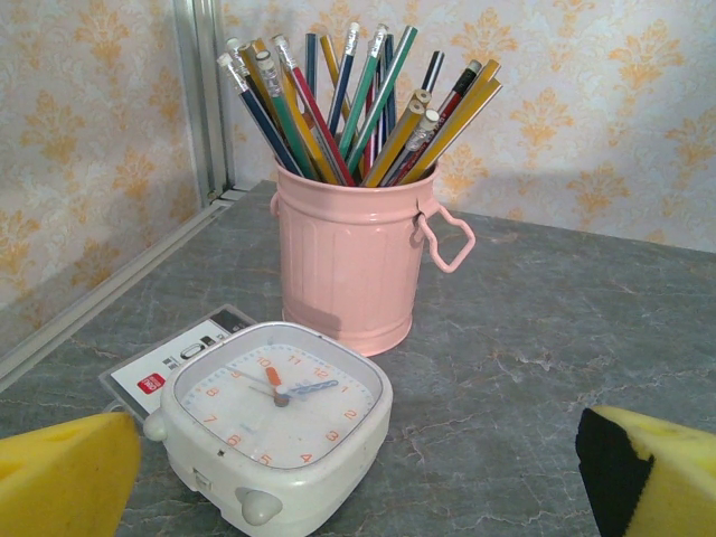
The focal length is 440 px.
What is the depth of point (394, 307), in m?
0.27
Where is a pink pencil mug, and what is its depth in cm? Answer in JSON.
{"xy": [351, 241], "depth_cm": 23.4}
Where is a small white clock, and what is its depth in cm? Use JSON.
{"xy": [270, 424], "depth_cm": 18.9}
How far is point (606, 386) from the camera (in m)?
0.27
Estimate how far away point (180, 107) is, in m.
0.47
